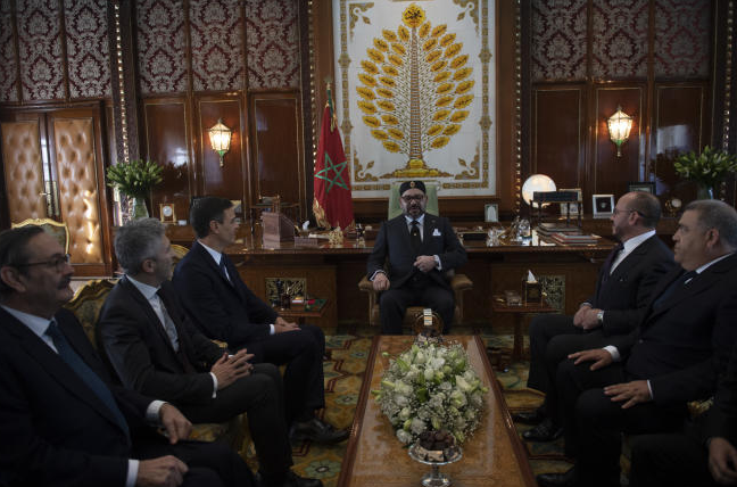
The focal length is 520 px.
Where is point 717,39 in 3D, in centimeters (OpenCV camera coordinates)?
(421, -246, 625)

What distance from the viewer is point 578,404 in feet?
7.49

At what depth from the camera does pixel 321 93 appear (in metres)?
6.56

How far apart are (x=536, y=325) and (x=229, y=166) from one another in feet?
17.0

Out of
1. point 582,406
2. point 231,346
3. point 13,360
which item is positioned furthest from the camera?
point 231,346

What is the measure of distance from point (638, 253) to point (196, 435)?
234cm

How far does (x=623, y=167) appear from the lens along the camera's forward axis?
6.70 metres

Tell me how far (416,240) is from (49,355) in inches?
119

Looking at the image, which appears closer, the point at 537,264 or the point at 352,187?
the point at 537,264

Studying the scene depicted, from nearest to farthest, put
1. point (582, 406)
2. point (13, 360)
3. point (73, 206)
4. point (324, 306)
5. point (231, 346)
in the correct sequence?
1. point (13, 360)
2. point (582, 406)
3. point (231, 346)
4. point (324, 306)
5. point (73, 206)

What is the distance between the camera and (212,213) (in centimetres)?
294

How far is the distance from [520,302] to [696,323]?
1.66 metres

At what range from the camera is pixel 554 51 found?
6571 mm

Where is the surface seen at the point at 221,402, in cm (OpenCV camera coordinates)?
(-64, 69, 229)

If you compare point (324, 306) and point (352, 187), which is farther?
point (352, 187)

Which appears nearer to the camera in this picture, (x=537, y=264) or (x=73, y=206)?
(x=537, y=264)

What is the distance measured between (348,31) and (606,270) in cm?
478

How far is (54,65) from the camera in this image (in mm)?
7272

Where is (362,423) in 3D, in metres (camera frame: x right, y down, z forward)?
(-0.03, 0.75, 2.20)

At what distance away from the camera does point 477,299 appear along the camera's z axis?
5006 mm

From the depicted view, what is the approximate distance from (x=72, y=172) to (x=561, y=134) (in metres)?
6.78

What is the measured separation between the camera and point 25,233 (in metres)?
1.62

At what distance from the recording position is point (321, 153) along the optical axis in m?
5.99
